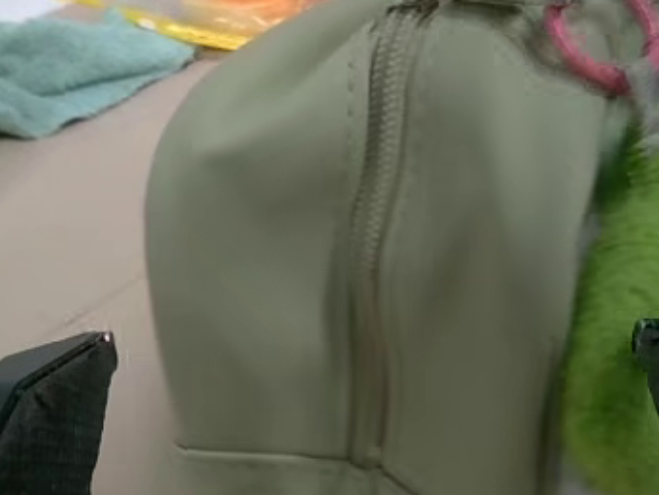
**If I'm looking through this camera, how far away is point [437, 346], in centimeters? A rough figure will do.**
Estimated at 14cm.

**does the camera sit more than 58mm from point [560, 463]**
Yes

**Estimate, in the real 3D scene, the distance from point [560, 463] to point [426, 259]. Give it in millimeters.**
About 42mm, straight-line.

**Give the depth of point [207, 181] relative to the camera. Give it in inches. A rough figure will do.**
Approximately 6in.

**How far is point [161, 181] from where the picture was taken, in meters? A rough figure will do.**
That's 0.16m.

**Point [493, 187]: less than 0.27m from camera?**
Yes

